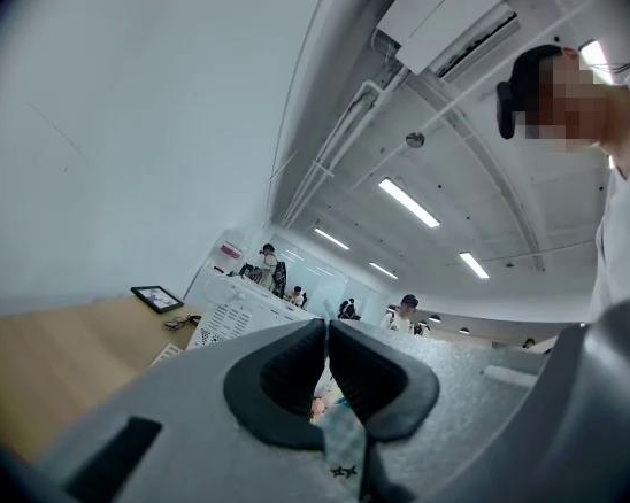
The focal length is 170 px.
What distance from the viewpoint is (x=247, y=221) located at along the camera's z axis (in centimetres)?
236.1

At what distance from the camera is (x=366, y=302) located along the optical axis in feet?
18.810

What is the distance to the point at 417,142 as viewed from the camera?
1398 millimetres

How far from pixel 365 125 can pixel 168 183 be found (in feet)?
5.765

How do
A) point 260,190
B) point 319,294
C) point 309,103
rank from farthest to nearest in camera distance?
point 319,294, point 260,190, point 309,103

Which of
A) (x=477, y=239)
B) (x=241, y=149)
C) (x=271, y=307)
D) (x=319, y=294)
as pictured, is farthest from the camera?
(x=319, y=294)

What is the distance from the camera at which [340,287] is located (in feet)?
18.311

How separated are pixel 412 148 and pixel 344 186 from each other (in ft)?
6.249

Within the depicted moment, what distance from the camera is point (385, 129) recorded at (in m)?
2.117

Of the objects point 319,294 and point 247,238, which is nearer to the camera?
point 247,238

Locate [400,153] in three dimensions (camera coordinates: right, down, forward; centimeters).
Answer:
(140.1, -160.0, 237.5)

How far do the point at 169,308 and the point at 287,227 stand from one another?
489.9 cm

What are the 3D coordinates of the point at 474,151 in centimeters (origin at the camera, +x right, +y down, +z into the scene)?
(206.4, -126.5, 150.3)

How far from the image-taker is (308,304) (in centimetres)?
529.7

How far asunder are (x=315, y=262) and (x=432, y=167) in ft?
13.509

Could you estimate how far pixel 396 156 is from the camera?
97.55 inches

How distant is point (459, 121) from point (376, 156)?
1492 mm

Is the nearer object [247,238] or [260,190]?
[247,238]

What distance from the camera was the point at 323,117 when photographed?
217.2cm

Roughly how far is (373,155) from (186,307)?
3.234 metres

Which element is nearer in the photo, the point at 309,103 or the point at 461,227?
the point at 309,103

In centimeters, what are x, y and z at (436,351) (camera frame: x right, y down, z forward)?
(5.3, 4.7, 6.3)

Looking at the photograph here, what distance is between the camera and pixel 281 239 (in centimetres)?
535.4
